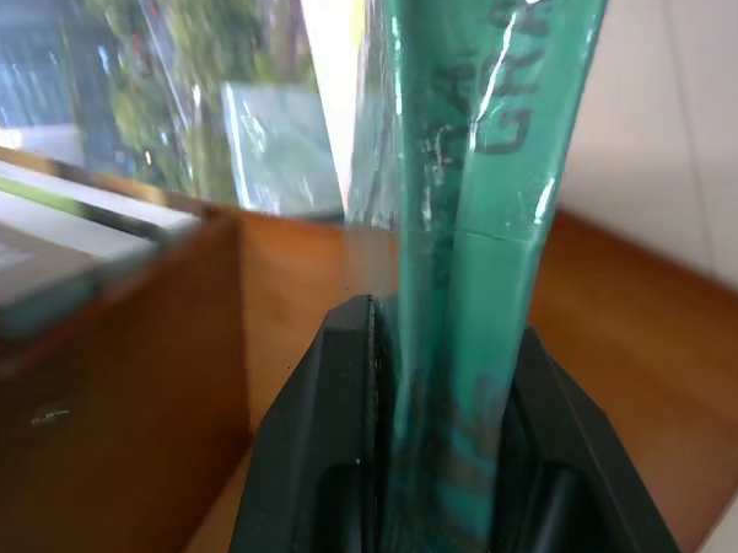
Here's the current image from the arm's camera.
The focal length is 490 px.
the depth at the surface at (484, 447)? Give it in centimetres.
Its depth is about 6.4 cm.

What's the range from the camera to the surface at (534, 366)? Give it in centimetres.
7.0 cm or so.

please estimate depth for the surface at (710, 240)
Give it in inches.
I'd estimate 7.8 in.

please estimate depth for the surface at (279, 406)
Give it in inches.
About 2.5 in from the camera.

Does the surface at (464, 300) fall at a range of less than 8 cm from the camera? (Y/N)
Y

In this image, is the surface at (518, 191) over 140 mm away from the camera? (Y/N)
N

